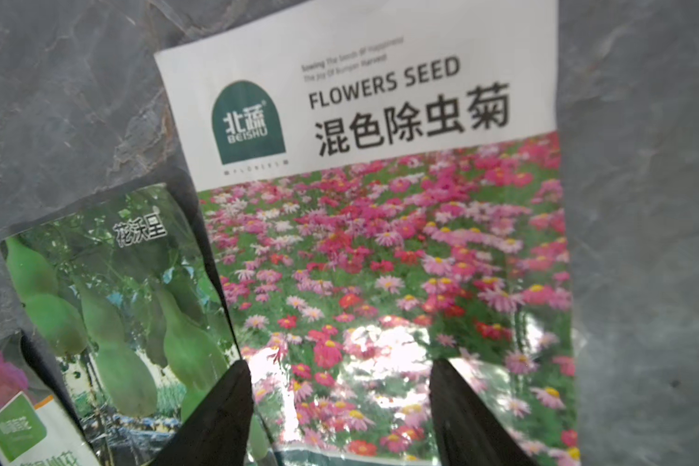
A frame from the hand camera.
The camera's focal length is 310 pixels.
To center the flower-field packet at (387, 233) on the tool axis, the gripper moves 1 cm to the right and 3 cm up.
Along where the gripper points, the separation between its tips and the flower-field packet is 2 cm.
